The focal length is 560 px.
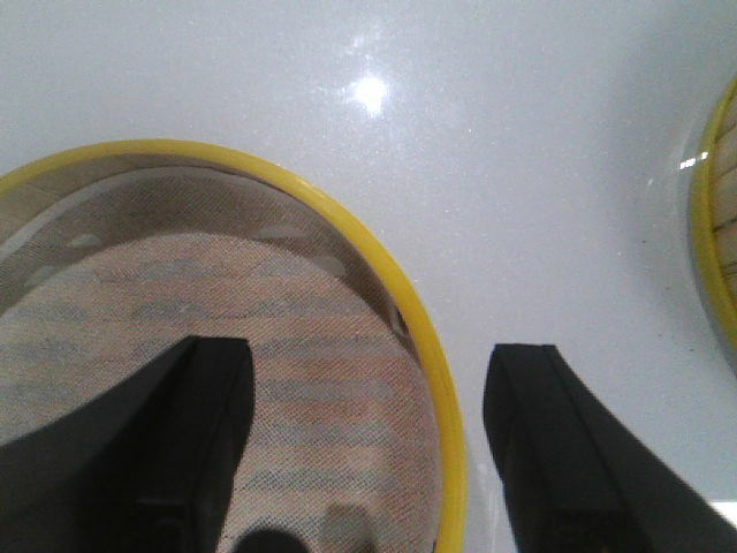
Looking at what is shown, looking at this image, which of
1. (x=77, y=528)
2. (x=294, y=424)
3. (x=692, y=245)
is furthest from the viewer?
(x=692, y=245)

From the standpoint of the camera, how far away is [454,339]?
23.4cm

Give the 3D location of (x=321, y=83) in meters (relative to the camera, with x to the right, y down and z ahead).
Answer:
(-0.022, -0.079, 0.267)

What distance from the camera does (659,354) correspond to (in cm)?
22.5

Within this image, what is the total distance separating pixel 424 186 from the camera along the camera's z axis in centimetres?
25.0

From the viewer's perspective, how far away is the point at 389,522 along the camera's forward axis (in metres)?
0.196

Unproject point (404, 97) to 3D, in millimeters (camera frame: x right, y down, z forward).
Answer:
(16, -71, 260)

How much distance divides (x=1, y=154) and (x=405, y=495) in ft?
0.814

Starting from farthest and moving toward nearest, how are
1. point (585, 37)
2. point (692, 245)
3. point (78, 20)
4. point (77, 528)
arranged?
point (78, 20) > point (585, 37) > point (692, 245) > point (77, 528)

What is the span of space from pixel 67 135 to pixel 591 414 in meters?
0.274

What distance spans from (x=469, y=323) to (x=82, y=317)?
157mm

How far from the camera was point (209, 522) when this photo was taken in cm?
8.3

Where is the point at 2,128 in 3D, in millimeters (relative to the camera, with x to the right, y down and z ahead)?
(-182, -61, 283)

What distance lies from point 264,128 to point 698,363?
0.686ft

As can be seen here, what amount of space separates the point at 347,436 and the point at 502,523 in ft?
0.235

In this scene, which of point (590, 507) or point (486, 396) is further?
point (486, 396)

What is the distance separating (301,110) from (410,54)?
0.188ft

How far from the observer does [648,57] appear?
251 millimetres

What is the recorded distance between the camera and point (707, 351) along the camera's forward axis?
224mm

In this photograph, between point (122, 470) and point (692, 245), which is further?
point (692, 245)

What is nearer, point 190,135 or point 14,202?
point 14,202

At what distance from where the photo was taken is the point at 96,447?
72 mm

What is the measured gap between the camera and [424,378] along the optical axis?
0.203m
